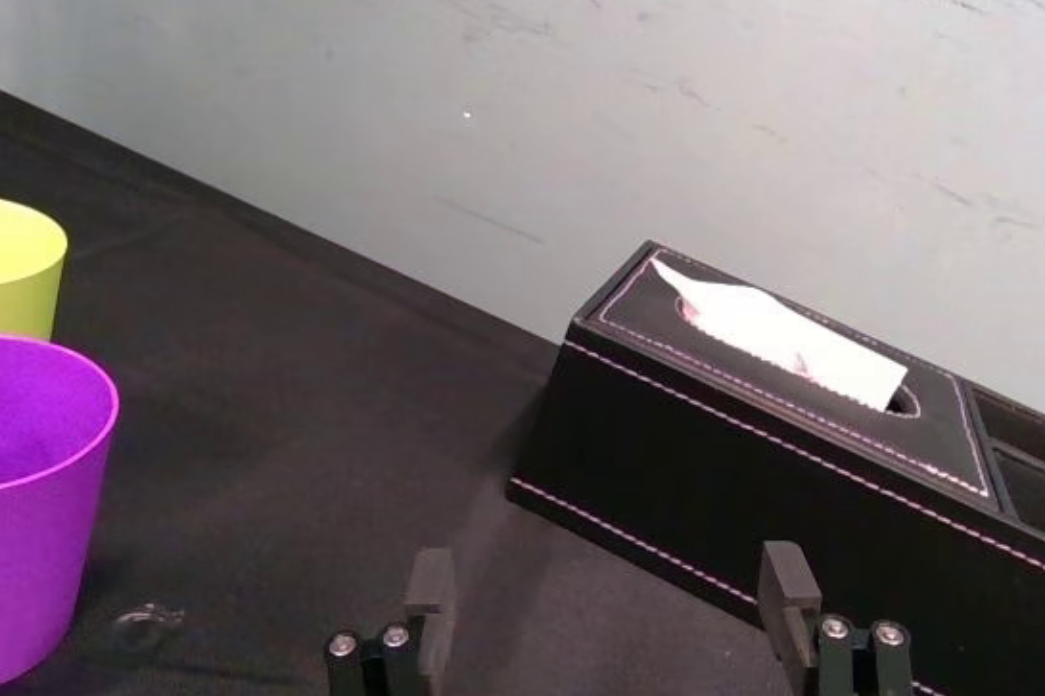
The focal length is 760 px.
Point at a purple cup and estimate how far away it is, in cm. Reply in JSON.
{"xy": [25, 405], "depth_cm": 21.6}
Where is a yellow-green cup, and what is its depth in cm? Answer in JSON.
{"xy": [0, 248], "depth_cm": 26.7}
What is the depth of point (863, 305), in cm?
65.2
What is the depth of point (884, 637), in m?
0.147
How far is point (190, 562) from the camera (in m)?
0.259
